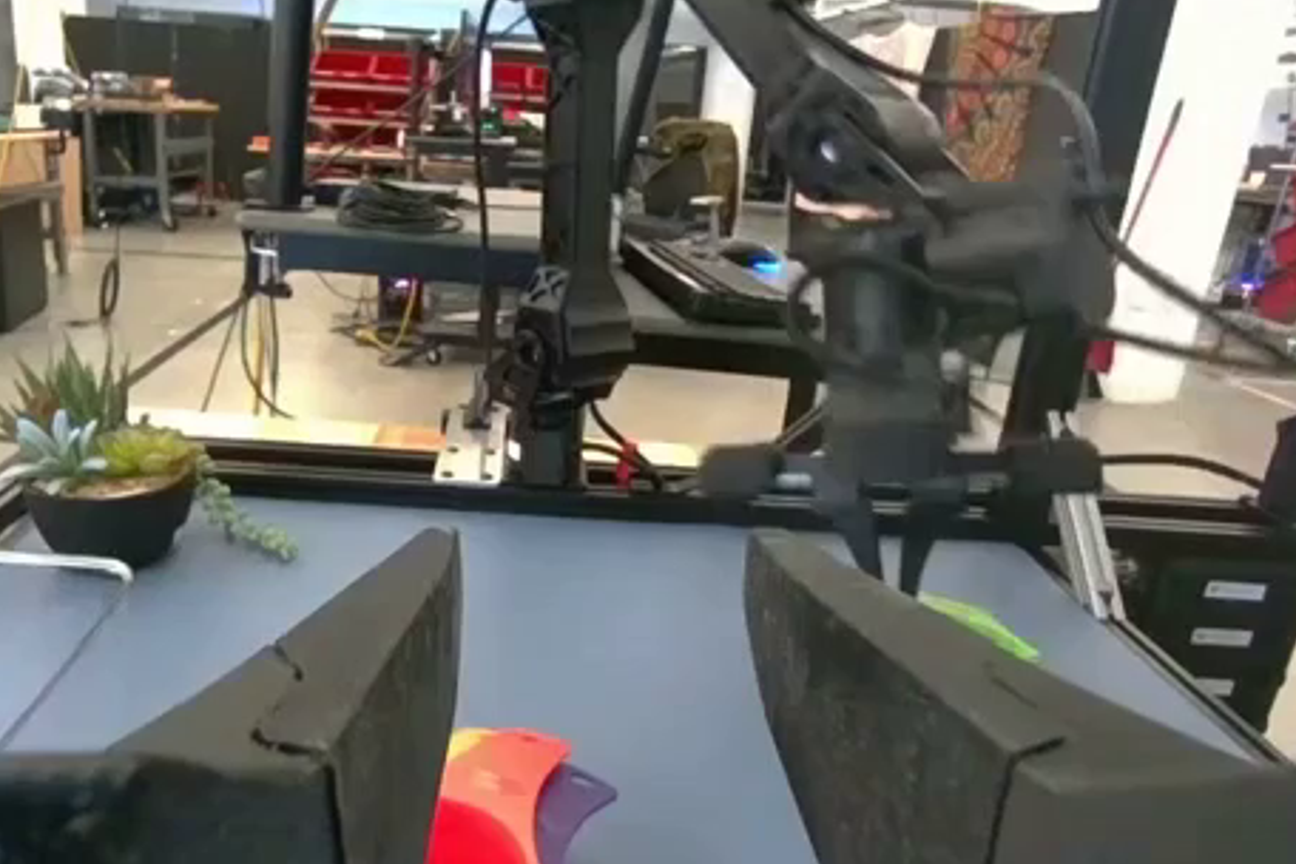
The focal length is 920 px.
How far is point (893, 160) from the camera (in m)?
0.445
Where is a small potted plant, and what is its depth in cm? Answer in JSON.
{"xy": [112, 473], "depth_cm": 54.0}
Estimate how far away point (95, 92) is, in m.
4.822
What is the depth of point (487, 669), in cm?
49.6
